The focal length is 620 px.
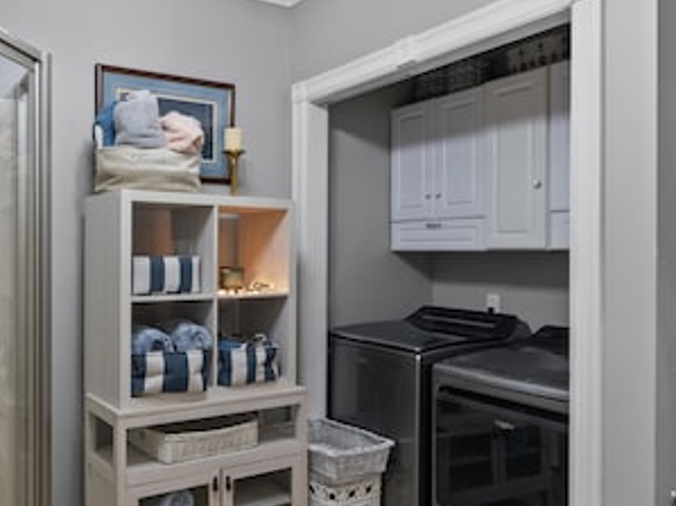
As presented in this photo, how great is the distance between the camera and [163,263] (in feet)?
6.87

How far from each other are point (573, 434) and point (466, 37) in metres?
1.23

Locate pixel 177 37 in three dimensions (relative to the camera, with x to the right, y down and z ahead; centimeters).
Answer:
(-69, -91, 252)

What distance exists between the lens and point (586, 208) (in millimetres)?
1791

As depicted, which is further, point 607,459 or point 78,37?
point 78,37

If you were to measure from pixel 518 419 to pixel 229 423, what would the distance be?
41.8 inches

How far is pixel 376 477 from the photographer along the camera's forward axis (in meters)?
2.53

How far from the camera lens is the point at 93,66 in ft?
7.52

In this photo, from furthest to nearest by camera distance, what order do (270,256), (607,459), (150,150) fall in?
(270,256)
(150,150)
(607,459)

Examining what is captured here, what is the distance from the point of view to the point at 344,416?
8.91ft

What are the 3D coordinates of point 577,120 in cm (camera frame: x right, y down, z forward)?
(61, -35, 181)

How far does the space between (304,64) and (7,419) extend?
6.29 ft

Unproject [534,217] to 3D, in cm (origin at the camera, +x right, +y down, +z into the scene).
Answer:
(73, -14, 261)

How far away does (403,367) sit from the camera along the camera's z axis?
2.46 metres

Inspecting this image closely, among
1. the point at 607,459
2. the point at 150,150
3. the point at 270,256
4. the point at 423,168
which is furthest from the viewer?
the point at 423,168

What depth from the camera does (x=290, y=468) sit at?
236cm

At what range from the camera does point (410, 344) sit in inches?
98.7

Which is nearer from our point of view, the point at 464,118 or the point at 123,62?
the point at 123,62

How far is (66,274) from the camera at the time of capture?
224 centimetres

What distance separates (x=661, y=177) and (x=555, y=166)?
35.5 inches

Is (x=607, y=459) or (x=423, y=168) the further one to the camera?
(x=423, y=168)

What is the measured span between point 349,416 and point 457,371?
61 cm

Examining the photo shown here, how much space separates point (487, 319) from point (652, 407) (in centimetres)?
117
